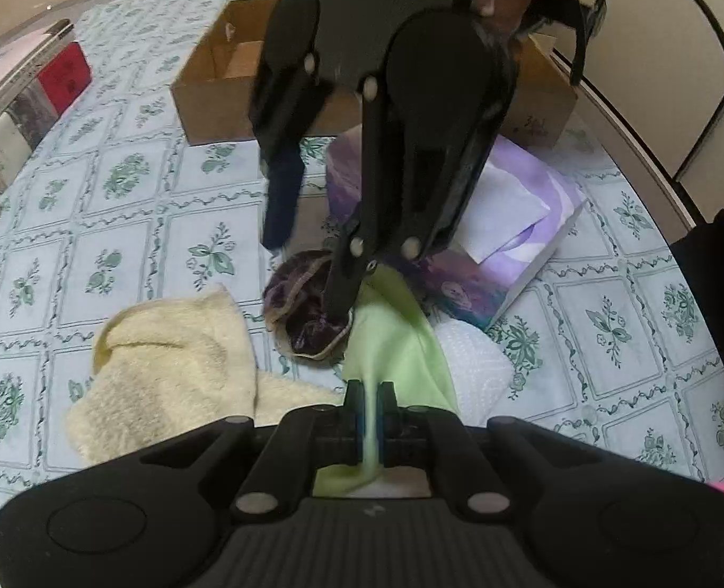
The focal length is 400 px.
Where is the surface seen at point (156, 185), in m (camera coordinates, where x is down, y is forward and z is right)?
(-0.085, 0.273, -0.161)

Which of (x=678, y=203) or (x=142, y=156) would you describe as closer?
(x=142, y=156)

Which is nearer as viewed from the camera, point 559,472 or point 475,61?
point 559,472

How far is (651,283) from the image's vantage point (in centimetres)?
24.2

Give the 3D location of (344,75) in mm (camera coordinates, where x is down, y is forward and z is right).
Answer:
(-84, 136, -7)

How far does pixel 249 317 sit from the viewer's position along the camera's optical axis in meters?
0.22

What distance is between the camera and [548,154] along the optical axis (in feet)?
1.01

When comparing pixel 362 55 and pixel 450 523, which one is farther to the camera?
pixel 362 55

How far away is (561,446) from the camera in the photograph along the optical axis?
0.240 ft

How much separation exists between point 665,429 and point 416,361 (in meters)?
0.18

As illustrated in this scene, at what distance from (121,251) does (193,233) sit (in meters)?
0.06

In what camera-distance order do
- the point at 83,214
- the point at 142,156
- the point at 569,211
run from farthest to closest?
the point at 142,156 > the point at 83,214 > the point at 569,211

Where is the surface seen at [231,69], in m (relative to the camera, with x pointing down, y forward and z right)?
(-0.239, 0.358, -0.141)

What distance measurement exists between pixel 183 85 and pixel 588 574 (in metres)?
0.33

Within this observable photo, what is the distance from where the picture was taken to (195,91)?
252mm

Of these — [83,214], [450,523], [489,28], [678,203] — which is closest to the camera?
[450,523]

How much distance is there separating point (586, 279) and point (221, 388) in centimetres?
23.4

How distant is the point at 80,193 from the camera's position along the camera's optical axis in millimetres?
271

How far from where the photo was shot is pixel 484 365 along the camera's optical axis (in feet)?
0.66

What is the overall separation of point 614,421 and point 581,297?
84mm

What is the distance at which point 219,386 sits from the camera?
18.6 cm

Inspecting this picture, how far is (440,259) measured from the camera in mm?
191

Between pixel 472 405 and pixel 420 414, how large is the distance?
0.09 metres
